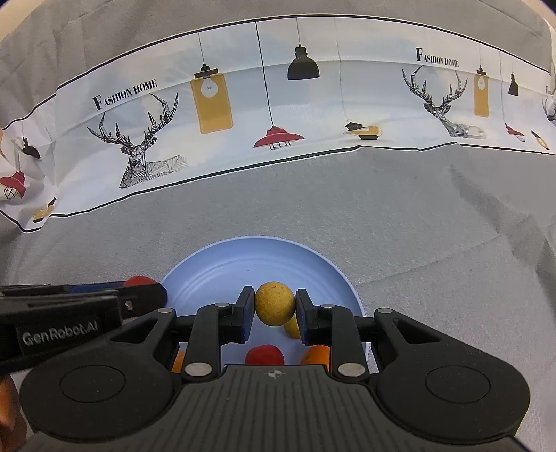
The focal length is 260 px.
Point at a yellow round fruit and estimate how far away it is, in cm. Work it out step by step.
Pixel: (274, 303)
Edge pixels: (275, 281), (275, 326)
Span in the image = 326 − 281 = 45 px
Physical span ≈ 2.4 cm
Depth = focal length × physical span ÷ span in the image = 260 × 2.4 ÷ 45 = 13.9 cm
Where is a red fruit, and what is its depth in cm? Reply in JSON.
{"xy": [263, 354], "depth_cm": 18.6}
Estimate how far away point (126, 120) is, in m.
0.400
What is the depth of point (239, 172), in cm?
36.1
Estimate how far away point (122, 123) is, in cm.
40.1
